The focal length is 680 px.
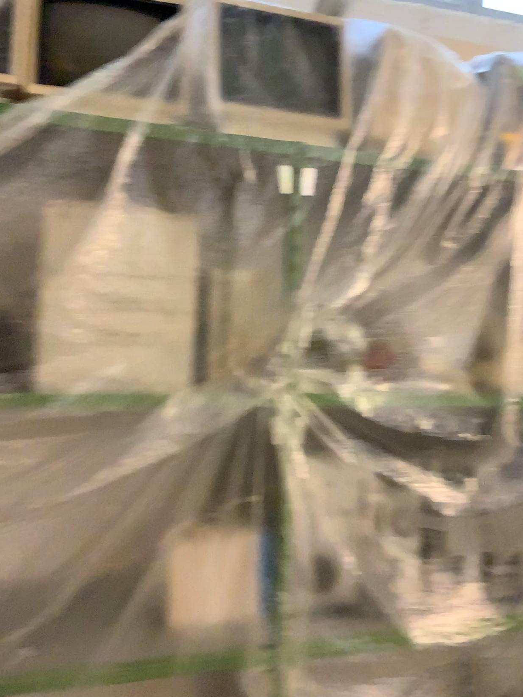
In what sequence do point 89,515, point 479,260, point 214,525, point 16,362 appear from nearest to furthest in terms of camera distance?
point 16,362 → point 89,515 → point 479,260 → point 214,525

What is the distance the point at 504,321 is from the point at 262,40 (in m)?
1.06

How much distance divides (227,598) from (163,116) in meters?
1.32

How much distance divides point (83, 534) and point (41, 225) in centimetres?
76

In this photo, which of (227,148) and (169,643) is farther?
(169,643)

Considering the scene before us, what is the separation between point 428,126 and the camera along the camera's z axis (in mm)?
1950

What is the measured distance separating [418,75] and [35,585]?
1727 millimetres

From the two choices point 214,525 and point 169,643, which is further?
point 214,525

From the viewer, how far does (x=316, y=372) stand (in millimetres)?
1843

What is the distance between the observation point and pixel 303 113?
1.87 m

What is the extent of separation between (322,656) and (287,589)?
188 mm

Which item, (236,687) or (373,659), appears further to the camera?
(373,659)

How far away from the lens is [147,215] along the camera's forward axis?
1.65 meters

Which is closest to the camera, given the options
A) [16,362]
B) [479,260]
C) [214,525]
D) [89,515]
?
[16,362]

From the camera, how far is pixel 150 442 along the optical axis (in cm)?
163

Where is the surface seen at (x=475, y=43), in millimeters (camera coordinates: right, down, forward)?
(789, -1122, 2458)

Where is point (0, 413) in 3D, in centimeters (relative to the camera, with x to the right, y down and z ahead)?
(-59, 15, 155)

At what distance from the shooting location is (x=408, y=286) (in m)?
1.85

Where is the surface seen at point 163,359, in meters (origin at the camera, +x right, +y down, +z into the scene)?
(-0.25, 0.03, 1.72)

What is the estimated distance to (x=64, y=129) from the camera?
166cm

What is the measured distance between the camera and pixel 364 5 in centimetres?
269

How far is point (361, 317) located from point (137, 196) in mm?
652

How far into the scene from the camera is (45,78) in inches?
64.6
